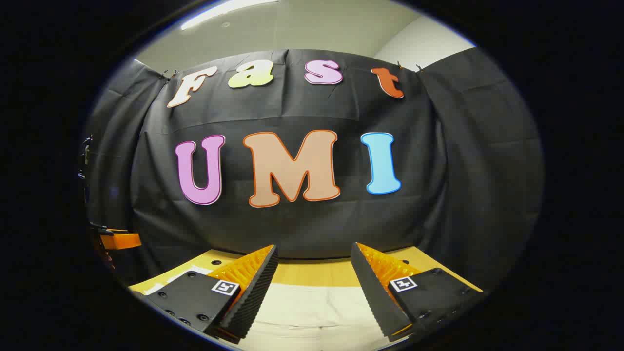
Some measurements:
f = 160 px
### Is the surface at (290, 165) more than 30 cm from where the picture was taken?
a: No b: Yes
b: Yes

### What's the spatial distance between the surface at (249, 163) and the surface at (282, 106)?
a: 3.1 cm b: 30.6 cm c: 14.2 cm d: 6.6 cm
b: 30.6 cm

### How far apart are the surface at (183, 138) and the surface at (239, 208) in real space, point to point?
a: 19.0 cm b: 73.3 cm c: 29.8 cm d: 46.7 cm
d: 46.7 cm

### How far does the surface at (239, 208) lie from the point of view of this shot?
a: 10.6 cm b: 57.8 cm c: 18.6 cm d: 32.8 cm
b: 57.8 cm

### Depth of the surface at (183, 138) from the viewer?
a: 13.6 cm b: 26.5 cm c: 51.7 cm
c: 51.7 cm

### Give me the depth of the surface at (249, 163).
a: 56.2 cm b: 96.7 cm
a: 56.2 cm

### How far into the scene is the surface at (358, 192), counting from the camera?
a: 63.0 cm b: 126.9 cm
a: 63.0 cm

